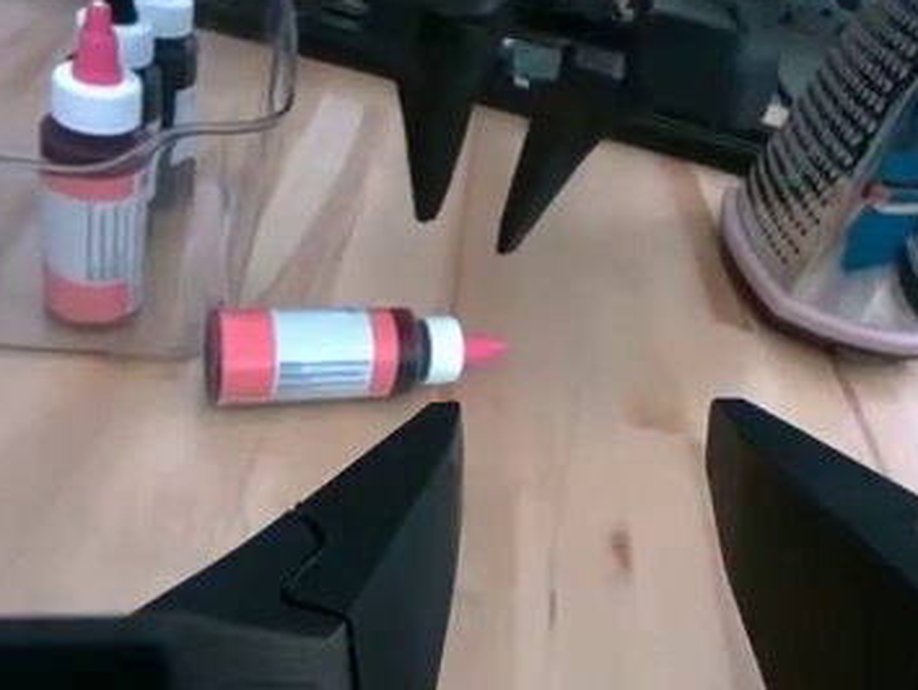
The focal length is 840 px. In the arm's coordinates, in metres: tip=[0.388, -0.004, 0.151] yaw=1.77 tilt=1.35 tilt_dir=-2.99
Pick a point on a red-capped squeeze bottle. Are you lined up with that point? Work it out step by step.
Red-capped squeeze bottle: at (289, 356)
Going straight down, the gripper lands: below the picture
Offset right in the picture ≈ -0.069 m
Offset up in the picture ≈ 0.165 m
Picture right, in the arm's axes = (cos(yaw), sin(yaw)) = (cos(1.77), sin(1.77)) = (-0.198, 0.980)
Picture up, in the arm's axes = (-sin(yaw), cos(yaw)) = (-0.980, -0.198)
Move = offset right × picture right + offset up × picture up = -0.069 × (-0.198, 0.980) + 0.165 × (-0.980, -0.198) = (-0.148, -0.100) m
New position = tip + move = (0.388, -0.004) + (-0.148, -0.100) = (0.240, -0.104) m
Length of the move = √((-0.148)² + (-0.100)²) = 0.179 m
Lined up (within 0.02 m)? 0.179 ≥ 0.02, so no
